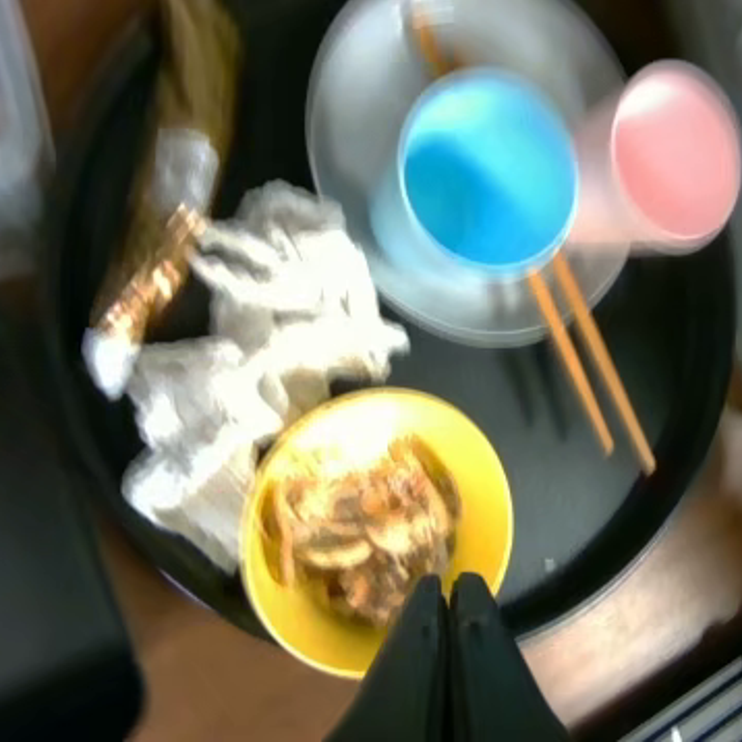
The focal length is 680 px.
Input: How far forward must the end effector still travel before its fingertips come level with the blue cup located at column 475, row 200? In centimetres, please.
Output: Roughly 26.3 centimetres.
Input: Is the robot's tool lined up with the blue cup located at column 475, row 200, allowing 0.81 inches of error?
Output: yes
